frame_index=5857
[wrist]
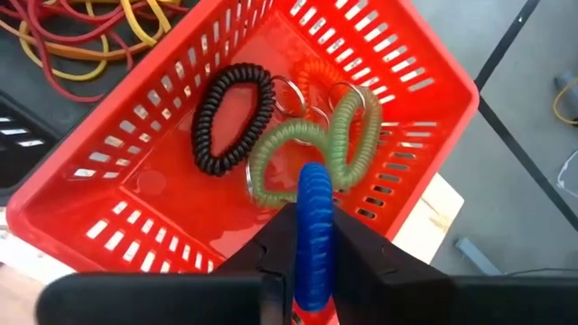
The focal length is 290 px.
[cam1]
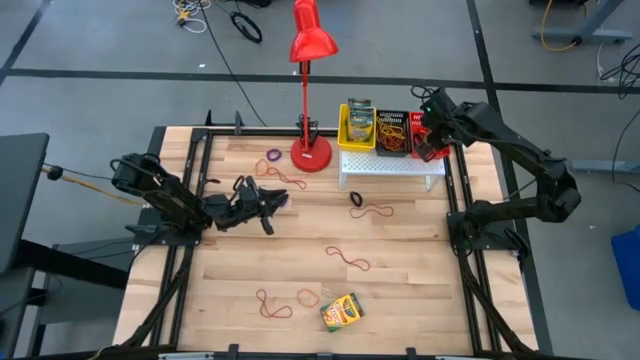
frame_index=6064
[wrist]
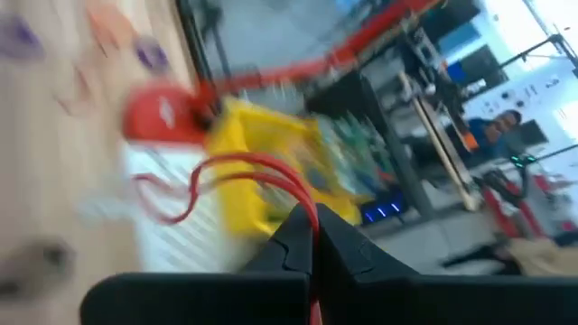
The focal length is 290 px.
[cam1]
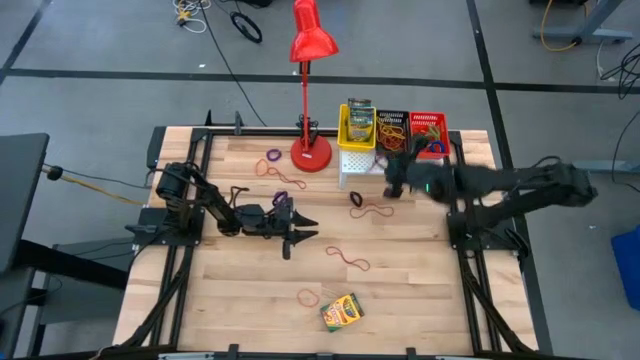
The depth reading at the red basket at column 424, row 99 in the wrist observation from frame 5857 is 15cm.
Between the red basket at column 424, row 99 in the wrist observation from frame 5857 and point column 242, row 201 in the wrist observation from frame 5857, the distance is 11cm.
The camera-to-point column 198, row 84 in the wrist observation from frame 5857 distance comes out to 14cm.
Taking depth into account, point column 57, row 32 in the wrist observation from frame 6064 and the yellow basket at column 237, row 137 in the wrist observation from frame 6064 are 31cm apart.
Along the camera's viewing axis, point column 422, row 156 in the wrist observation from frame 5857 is 14cm out.
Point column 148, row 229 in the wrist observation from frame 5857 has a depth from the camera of 13cm.
